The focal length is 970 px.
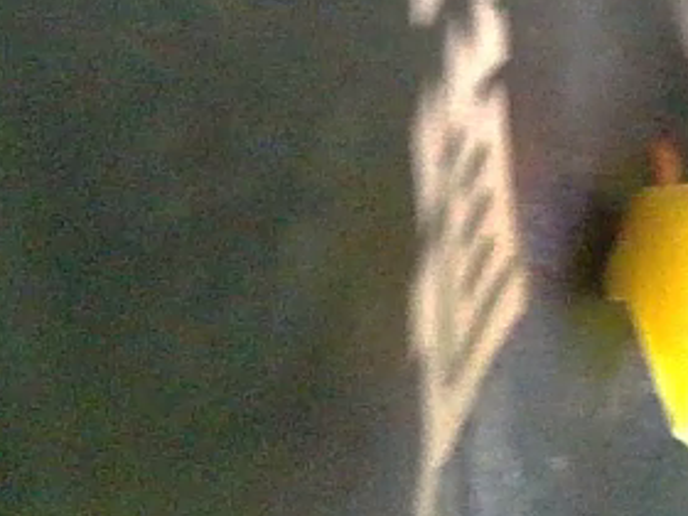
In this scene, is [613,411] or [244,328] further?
[613,411]

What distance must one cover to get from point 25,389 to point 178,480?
24 millimetres

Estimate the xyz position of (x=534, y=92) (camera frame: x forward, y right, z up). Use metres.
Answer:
(0.151, 0.031, 0.027)

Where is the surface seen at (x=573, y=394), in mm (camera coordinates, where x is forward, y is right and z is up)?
(161, 39, -23)

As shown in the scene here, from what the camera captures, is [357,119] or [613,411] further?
[613,411]

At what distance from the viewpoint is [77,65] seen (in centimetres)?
12.7

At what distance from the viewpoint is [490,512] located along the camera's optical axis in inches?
6.22

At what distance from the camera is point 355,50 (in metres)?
0.14

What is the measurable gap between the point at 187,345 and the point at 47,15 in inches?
1.84

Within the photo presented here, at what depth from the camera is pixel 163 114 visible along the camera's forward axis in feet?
0.43

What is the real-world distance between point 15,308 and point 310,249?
39 millimetres

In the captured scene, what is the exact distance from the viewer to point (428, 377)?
0.496 ft

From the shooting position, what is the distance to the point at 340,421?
0.15m

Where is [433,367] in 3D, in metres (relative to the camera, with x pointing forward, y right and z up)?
(0.151, 0.014, -0.017)

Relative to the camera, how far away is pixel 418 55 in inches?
5.65

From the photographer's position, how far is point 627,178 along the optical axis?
0.16 m

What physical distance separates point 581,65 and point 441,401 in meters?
0.06

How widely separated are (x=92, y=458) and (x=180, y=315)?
2.1cm

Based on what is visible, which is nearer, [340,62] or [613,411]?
[340,62]

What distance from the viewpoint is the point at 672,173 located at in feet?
0.54
